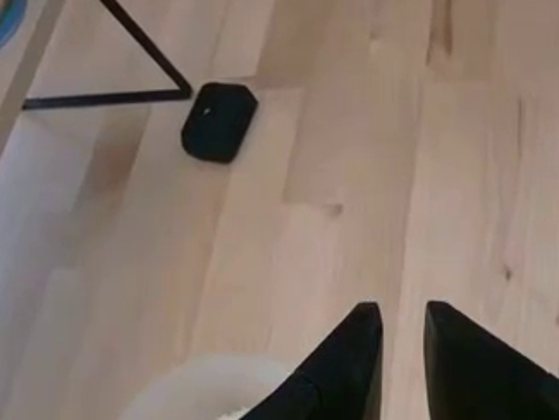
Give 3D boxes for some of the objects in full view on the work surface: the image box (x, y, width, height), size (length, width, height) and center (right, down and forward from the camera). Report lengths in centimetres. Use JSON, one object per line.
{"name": "black plastic block", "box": [181, 83, 77, 81], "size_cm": [6.2, 4.2, 2.6], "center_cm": [-4.5, -6.6, 44.4]}

